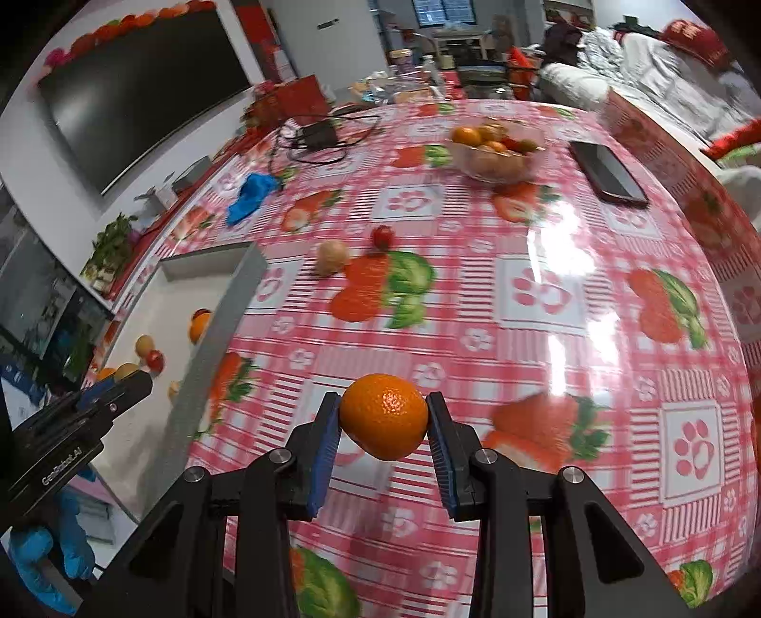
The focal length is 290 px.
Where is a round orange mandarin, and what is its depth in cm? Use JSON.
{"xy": [384, 422], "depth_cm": 9.7}
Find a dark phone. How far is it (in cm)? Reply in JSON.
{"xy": [608, 172], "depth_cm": 25.0}
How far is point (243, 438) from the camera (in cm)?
18.9
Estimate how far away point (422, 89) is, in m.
0.713
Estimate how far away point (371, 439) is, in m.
0.099
